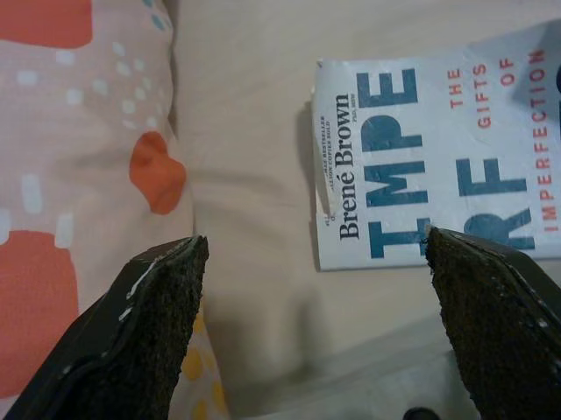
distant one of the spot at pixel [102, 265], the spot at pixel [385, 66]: the spot at pixel [385, 66]
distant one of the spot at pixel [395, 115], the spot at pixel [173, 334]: the spot at pixel [395, 115]
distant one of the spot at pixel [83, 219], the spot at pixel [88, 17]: the spot at pixel [88, 17]
